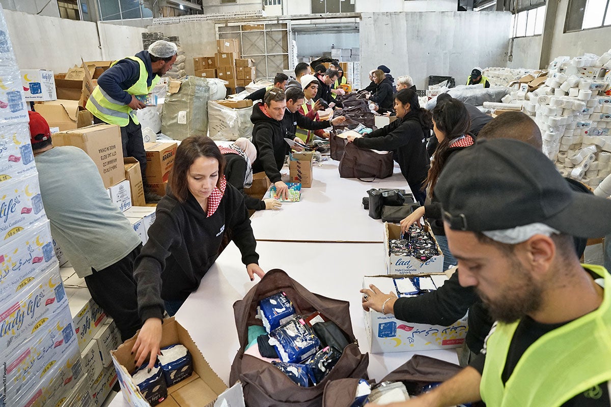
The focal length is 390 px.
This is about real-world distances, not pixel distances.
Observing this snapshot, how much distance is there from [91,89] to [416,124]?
3624 millimetres

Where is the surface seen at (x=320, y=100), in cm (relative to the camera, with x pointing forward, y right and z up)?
(607, 22, 159)

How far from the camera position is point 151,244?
1559 mm

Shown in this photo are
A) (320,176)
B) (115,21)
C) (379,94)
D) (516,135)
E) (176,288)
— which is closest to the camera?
(516,135)

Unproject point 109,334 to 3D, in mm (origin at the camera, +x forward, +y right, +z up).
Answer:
(2203, -1099, -734)

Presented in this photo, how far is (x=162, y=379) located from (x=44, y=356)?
2.85 feet

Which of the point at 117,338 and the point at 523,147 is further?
the point at 117,338

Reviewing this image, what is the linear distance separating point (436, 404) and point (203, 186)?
1211 mm

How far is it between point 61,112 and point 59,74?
3.26 meters

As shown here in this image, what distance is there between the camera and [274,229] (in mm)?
2434

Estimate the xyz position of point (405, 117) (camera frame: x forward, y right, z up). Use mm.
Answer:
(3277, 829, 719)

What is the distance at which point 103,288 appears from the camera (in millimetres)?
2135

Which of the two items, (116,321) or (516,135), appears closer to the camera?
(516,135)

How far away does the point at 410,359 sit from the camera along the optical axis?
3.91 ft

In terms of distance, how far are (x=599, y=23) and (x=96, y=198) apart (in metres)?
9.22

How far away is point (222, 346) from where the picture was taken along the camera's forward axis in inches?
56.1

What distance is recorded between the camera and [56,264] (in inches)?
69.5

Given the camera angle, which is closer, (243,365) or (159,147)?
(243,365)

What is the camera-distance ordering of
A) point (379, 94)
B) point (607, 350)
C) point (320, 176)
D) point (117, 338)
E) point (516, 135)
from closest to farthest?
point (607, 350), point (516, 135), point (117, 338), point (320, 176), point (379, 94)

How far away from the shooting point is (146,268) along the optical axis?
150 centimetres

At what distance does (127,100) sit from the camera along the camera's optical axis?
3.48 metres

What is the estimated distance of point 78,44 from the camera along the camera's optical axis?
28.2 feet

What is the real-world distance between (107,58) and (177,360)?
10.4 m
